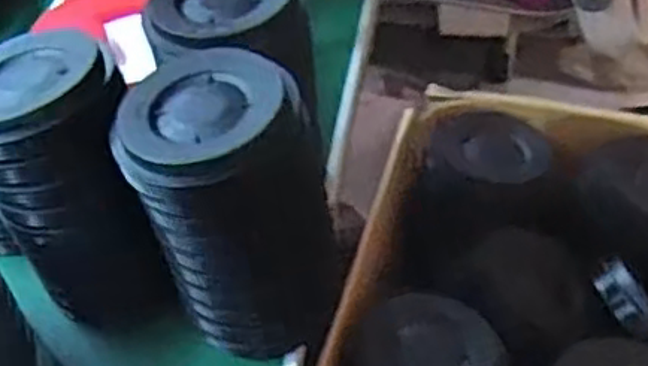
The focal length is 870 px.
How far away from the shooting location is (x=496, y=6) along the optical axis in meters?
1.410

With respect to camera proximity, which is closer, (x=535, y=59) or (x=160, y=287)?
(x=160, y=287)

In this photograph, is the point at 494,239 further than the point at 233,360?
Yes

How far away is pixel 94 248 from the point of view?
0.661 metres

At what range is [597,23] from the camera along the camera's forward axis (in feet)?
4.402

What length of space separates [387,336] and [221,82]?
10.12 inches

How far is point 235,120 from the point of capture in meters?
0.547

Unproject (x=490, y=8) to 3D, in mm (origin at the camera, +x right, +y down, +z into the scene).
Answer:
(269, -283, 1413)

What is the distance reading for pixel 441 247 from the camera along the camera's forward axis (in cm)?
79.1

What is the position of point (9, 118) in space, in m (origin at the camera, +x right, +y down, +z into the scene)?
(-0.211, -0.043, 0.579)

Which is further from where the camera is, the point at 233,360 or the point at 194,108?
the point at 233,360

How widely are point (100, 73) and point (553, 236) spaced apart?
42.8 centimetres

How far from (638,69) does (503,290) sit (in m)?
1.470

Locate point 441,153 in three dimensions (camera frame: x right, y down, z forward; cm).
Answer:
(11.4, -2.9, 84.7)

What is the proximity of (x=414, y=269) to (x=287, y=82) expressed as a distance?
0.952ft

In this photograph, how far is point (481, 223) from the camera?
0.786 meters

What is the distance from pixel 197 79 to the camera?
568 mm

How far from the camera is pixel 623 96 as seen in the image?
1.890 metres

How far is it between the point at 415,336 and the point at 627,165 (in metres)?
0.262

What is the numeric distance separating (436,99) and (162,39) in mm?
369

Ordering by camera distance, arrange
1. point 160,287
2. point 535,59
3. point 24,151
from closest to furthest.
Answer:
point 24,151 → point 160,287 → point 535,59

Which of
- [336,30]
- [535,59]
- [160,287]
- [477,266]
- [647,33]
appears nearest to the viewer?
[160,287]

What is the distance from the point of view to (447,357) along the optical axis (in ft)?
2.285
